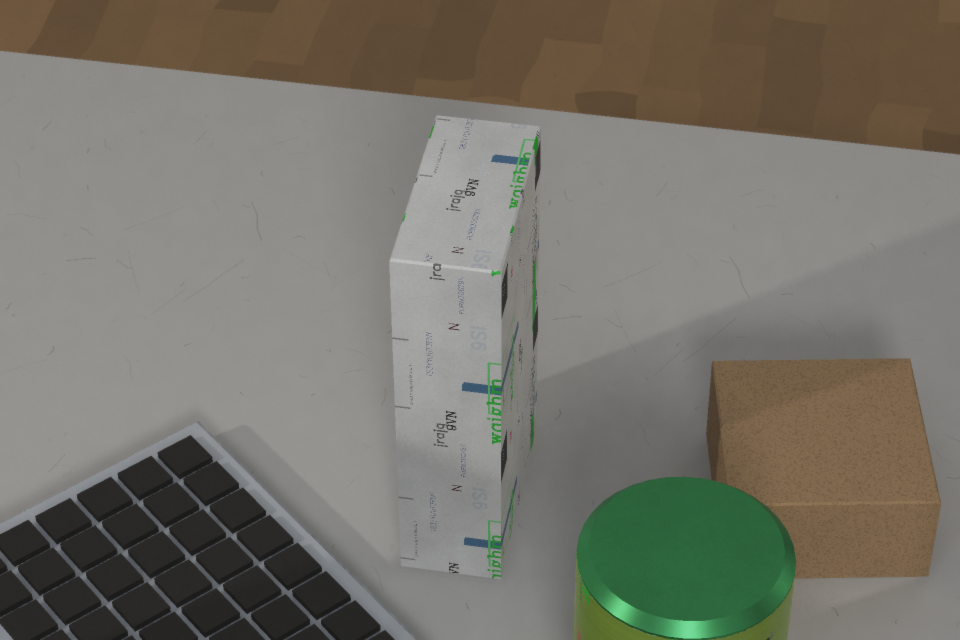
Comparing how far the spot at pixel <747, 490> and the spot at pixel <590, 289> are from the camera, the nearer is the spot at pixel <747, 490>.
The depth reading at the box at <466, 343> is 87.9 cm.
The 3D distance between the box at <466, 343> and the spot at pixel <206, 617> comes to 15.0 cm.
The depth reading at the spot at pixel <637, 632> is 80.4 cm.
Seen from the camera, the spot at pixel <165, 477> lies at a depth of 97.9 cm.
